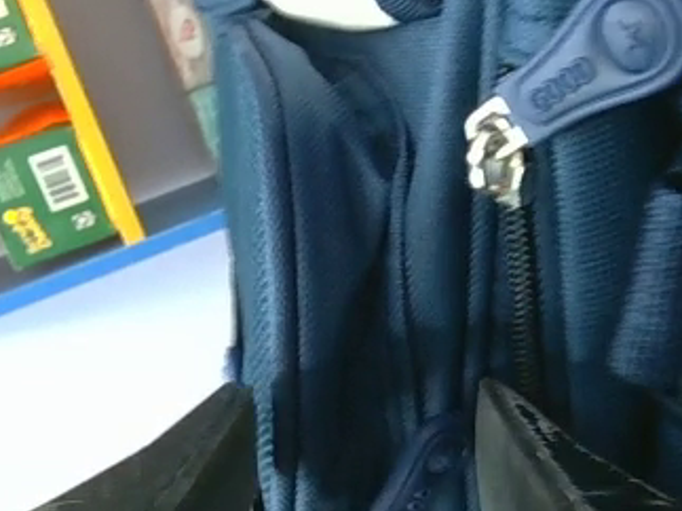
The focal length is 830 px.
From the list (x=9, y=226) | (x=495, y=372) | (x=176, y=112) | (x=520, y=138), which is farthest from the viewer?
(x=176, y=112)

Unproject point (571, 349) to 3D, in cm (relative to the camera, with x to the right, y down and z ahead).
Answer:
(3.1, 1.3, 11.1)

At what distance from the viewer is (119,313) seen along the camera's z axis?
730 millimetres

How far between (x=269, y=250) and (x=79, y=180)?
40.2 cm

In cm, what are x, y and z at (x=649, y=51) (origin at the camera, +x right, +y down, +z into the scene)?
(3.2, -2.1, 8.5)

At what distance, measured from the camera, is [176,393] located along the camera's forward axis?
2.483 ft

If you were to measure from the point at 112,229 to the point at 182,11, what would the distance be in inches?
5.90

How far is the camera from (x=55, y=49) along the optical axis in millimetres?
496

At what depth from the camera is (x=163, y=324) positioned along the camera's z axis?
0.741 m

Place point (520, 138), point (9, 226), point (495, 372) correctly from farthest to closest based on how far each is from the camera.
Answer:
point (9, 226) > point (495, 372) > point (520, 138)

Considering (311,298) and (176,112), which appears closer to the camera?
(311,298)

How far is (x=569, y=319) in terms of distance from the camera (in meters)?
0.109

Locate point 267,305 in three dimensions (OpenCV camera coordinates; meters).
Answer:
(-0.012, 0.008, 0.139)

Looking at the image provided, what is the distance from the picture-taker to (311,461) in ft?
0.456

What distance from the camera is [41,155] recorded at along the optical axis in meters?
0.499

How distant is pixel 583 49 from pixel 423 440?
0.069 m

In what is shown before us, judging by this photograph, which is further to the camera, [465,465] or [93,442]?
[93,442]

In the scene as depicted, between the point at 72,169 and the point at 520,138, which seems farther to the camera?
the point at 72,169

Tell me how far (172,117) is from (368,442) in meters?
0.596

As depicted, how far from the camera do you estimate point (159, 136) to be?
0.703m

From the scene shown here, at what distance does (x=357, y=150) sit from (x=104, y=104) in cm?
59.1

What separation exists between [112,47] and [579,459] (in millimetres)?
649

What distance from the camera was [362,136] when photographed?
13.9cm
